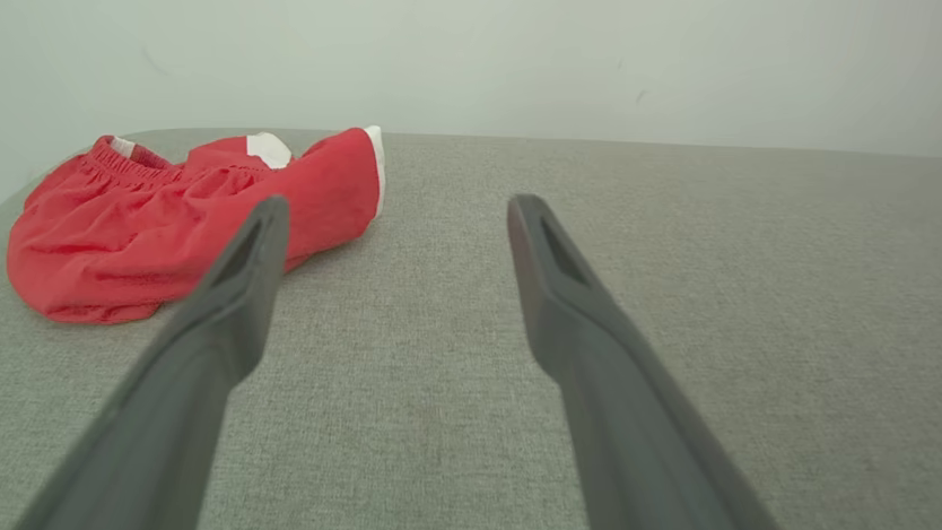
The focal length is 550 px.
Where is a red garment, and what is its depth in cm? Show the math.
Location: (132, 217)
Edge pixels: (10, 233), (369, 221)
Size in pixels = √((369 - 10)² + (233 - 221)²) = 359 px
Real size ≈ 21.6 cm
Depth = focal length · real size / size in pixels = 550 · 21.6 / 359 = 33.1 cm
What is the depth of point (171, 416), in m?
0.07
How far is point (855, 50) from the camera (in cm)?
62.2
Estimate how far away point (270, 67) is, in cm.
65.3
